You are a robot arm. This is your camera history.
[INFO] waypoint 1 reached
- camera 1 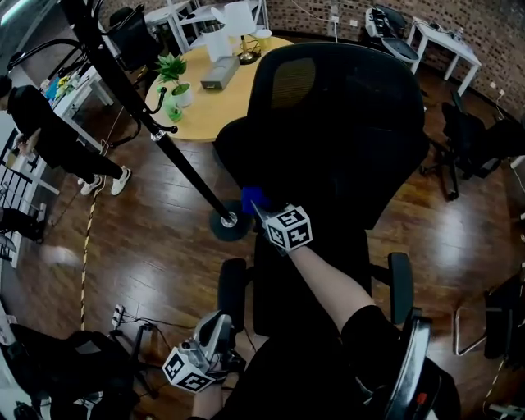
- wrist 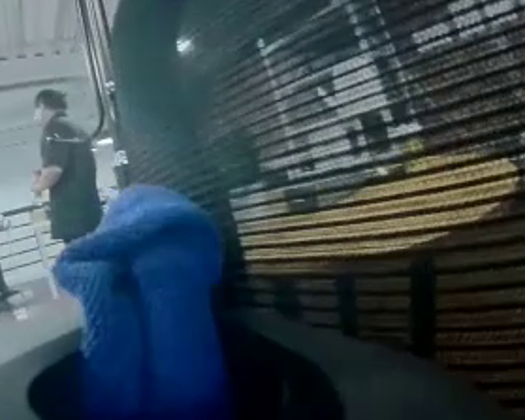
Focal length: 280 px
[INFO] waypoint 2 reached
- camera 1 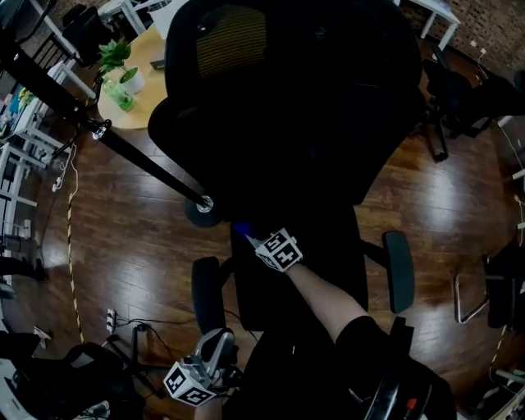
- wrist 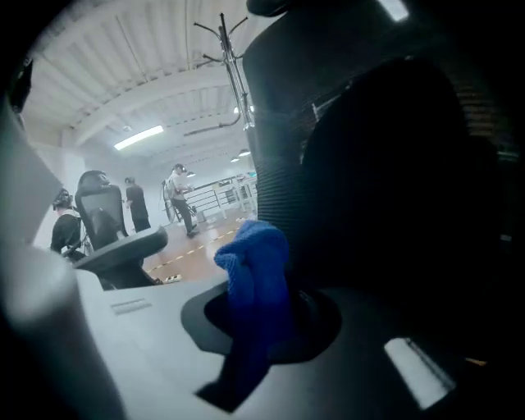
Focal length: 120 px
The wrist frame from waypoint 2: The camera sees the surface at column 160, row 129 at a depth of 188 cm.
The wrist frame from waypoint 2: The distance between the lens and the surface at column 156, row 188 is 416 cm.
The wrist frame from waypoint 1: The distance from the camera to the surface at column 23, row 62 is 256 cm.
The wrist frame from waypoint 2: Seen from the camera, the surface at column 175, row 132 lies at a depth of 309 cm.
